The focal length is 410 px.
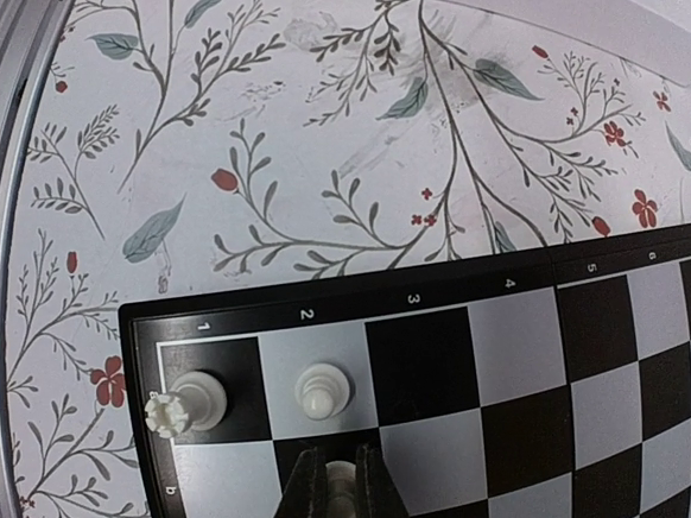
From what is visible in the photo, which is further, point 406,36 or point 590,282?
point 406,36

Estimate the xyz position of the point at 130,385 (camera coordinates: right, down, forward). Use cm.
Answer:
(-6.9, 4.0, 11.2)

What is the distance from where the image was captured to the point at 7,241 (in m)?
0.134

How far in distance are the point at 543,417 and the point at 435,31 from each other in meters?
0.156

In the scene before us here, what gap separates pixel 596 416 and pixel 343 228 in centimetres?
11.0

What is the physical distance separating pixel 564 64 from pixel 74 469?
27.2cm

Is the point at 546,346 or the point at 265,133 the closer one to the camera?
the point at 546,346

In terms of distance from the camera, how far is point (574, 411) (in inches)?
4.45

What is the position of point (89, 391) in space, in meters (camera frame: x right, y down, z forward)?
(-0.096, 0.050, 0.126)

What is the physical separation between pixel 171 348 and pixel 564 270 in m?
0.128

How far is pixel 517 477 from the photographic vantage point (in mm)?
109

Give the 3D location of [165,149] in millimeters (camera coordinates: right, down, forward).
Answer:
(-69, -42, 141)

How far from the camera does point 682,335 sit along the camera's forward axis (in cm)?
11.8

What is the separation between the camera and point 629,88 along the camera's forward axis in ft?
0.504

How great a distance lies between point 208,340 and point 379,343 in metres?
0.051

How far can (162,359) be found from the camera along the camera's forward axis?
11.3 cm

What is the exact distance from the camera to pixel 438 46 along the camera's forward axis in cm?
15.2

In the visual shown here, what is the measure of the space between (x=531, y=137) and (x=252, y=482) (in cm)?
16.0

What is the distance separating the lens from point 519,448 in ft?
0.364

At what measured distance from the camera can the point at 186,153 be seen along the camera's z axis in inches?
5.56

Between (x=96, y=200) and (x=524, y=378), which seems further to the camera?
(x=96, y=200)
